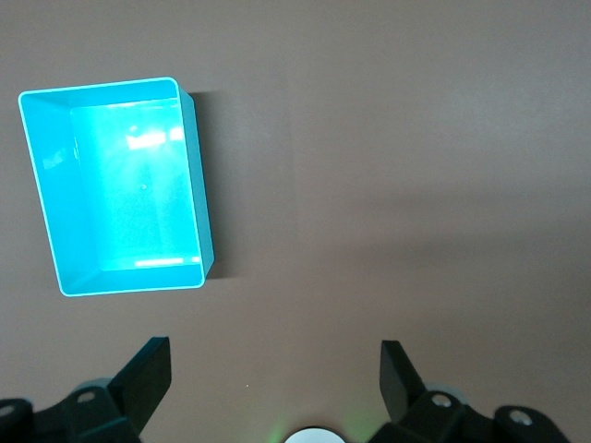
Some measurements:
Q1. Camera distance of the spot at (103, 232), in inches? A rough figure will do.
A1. 26in

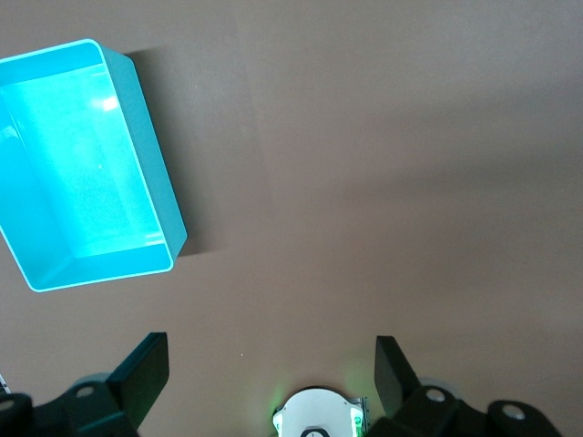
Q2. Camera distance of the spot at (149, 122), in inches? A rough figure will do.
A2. 21in

